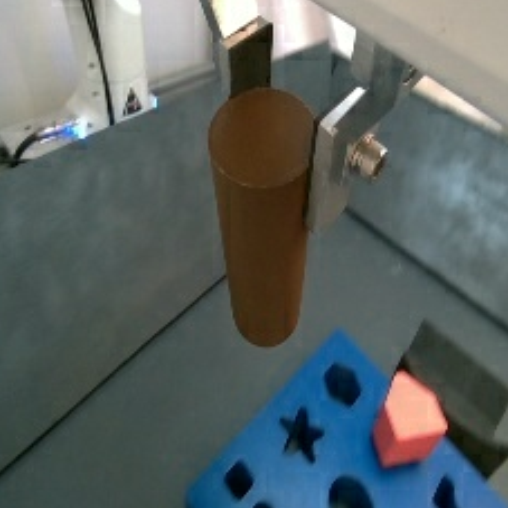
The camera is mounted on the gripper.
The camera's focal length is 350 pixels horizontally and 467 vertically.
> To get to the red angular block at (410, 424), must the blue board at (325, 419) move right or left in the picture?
right
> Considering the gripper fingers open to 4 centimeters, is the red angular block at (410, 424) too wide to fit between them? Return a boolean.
true
